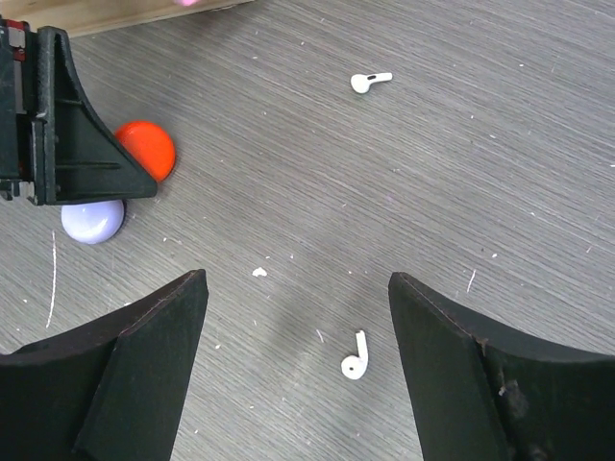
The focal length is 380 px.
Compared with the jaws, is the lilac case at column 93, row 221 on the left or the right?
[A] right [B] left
B
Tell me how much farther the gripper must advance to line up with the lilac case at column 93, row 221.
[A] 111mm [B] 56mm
A
